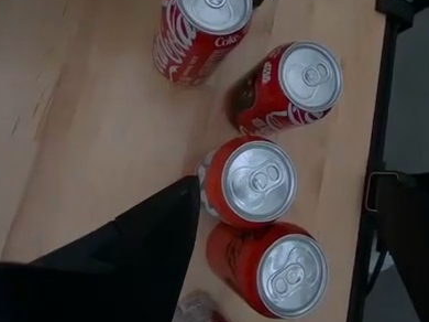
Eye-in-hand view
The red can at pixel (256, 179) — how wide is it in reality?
6.7 centimeters

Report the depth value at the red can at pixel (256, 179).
24.0 centimeters

